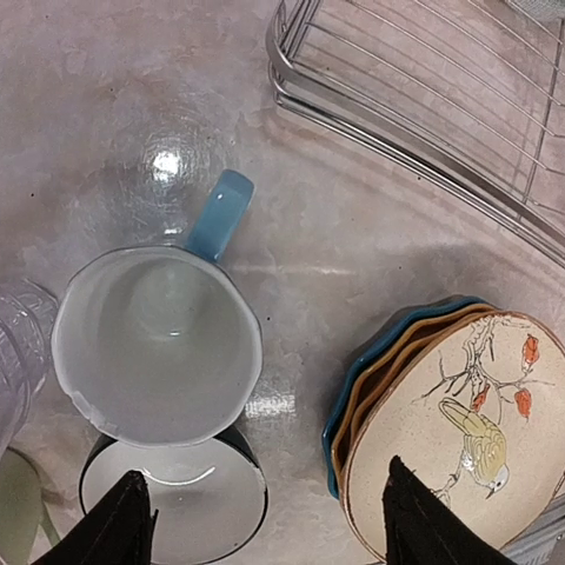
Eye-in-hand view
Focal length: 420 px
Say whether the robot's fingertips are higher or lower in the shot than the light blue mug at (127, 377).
lower
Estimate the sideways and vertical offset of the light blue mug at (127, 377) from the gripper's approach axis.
62 millimetres left, then 31 millimetres down
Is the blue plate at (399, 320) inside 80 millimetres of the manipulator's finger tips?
no
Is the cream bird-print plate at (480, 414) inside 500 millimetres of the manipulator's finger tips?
yes
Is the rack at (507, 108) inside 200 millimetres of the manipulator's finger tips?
no
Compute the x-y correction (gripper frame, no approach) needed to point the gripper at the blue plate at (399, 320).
92 millimetres right, then 53 millimetres down
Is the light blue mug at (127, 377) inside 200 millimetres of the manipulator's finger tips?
yes
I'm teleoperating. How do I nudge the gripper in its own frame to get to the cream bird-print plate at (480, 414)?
151 millimetres right, then 105 millimetres down, then 122 millimetres forward
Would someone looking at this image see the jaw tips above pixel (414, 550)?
yes
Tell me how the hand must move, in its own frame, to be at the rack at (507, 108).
197 millimetres right, then 93 millimetres up, then 243 millimetres forward
